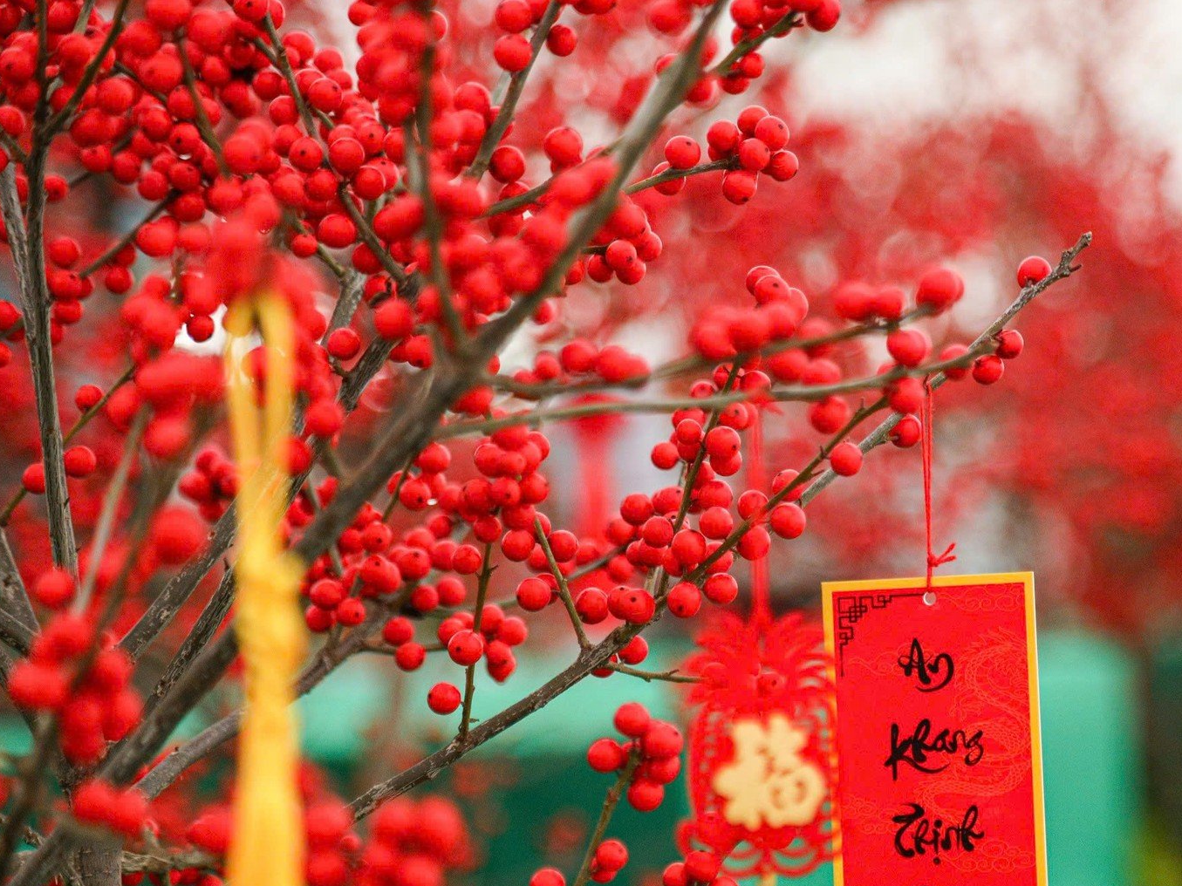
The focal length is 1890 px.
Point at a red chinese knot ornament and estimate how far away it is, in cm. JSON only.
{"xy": [761, 746], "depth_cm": 43.9}
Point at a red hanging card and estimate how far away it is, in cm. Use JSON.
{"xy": [937, 780], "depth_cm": 45.7}
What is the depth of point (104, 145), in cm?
46.2
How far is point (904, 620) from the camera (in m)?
0.461
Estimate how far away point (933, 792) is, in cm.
45.7
